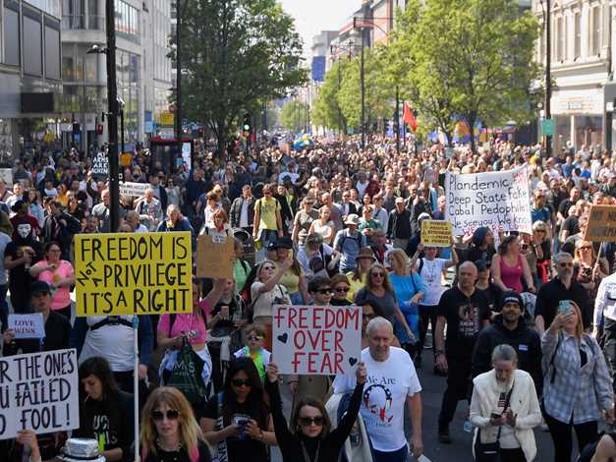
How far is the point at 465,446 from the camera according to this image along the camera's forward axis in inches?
448

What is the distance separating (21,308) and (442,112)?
40.6 metres

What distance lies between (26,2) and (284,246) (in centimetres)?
4796

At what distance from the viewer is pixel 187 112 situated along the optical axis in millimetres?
61522

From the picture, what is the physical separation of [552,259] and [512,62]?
38406 mm

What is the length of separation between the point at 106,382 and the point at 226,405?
2.49 feet

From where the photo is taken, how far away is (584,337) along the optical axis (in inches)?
360

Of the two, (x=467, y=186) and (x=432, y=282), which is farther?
(x=467, y=186)

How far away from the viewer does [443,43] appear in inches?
2060

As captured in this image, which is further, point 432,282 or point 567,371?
point 432,282

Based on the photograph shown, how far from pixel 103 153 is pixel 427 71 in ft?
69.6

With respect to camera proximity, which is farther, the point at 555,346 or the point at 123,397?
the point at 555,346

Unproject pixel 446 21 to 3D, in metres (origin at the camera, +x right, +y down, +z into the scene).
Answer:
(6.08, -9.21, 52.52)

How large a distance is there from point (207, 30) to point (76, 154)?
10597mm

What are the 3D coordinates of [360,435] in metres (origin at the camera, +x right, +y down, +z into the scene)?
(0.34, 1.34, 8.00)

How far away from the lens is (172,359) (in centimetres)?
869

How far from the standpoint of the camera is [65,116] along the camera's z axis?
73.3 m

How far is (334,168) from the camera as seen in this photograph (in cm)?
3882

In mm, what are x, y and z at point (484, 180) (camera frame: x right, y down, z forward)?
(2500, -715, 16994)

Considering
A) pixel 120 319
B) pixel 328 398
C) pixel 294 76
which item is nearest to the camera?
pixel 328 398

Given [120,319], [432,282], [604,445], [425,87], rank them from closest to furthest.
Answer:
[604,445] → [120,319] → [432,282] → [425,87]

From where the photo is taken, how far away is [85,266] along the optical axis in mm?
8554

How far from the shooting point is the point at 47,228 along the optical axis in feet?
59.8
